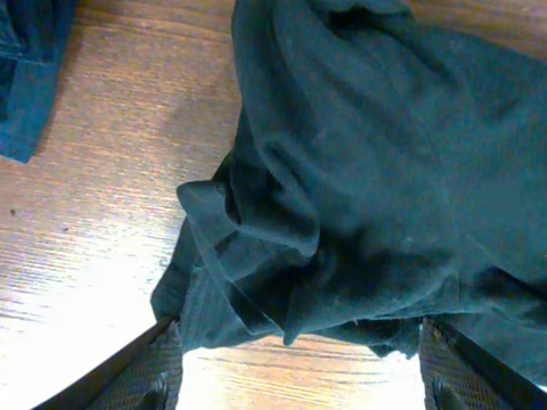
- How far should you strafe to line up with the dark cloth at (1, 35) (millimetres)? Reply in plain English.
- Relative to the jaws, the side-to-side position of the dark cloth at (1, 35) is 105 millimeters left.
- Along the tool's pointing axis, how far past the tip is the black cloth at (437, 186) (millimetres)? Reply in plain English.
- Moving straight along its axis, the tool tip reaches the level of the black cloth at (437, 186) after 79 millimeters.
- What up/down adjustment of the end effector, in its own frame, centers it on the dark cloth at (1, 35) (millimetres)? Reply in plain English.
- Relative to where the jaws point in the wrist view, the dark cloth at (1, 35) is 69 millimeters up.
- Along the direction of approach, how far does the dark cloth at (1, 35) lie ahead of the tips (millimetres)? Reply in plain English.
- The forward offset of the dark cloth at (1, 35) from the gripper's fingertips along the gripper's axis is 71 millimeters.
